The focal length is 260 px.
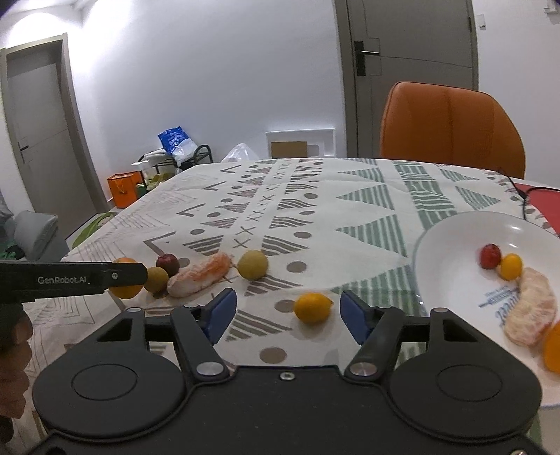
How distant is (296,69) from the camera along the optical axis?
1.405 meters

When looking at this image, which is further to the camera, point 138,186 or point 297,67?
point 138,186

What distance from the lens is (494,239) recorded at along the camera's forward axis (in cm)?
20.0

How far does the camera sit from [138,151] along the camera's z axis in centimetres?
200.5

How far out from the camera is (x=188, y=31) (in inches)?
53.33

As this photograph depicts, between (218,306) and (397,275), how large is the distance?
0.165m

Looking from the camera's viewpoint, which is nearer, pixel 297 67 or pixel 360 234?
pixel 360 234

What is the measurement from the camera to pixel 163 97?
168.7 centimetres

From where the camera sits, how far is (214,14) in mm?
1262

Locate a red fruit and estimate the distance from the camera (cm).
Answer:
(490, 256), 18.5 cm

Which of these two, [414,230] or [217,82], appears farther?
[217,82]

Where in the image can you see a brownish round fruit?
(155, 279)

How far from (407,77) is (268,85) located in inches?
34.51

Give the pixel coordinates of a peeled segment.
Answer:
(532, 309)

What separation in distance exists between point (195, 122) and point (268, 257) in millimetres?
1849

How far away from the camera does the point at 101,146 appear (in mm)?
2070

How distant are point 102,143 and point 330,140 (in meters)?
2.234

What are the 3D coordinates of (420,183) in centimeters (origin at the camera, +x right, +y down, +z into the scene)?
(19.9, -7.1, 35.0)

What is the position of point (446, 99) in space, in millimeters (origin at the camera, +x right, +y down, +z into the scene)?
(463, -385, 586)

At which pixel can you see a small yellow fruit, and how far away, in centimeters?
(511, 266), 16.7 centimeters

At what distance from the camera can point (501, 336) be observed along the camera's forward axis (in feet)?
0.441

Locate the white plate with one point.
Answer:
(445,265)

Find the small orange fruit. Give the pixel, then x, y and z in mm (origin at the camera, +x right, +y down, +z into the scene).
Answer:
(313, 307), at (18, 55, 181)
